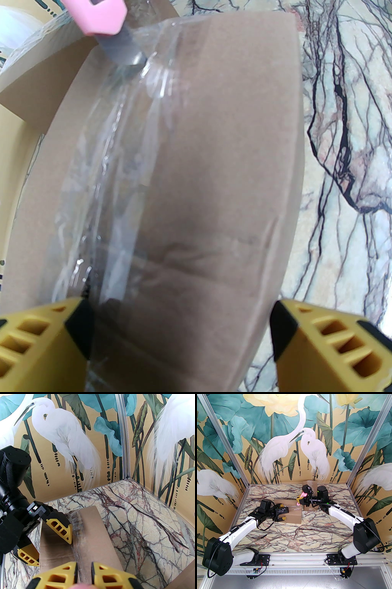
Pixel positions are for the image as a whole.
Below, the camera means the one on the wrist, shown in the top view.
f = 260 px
The z-distance from the camera to the pink cutter located at (99, 15) is 81 millimeters.
In image space, the end effector points at the pink cutter located at (99, 15) after moving up.
To be in line with the pink cutter located at (99, 15), the fingertips should slide 27 millimeters to the left.
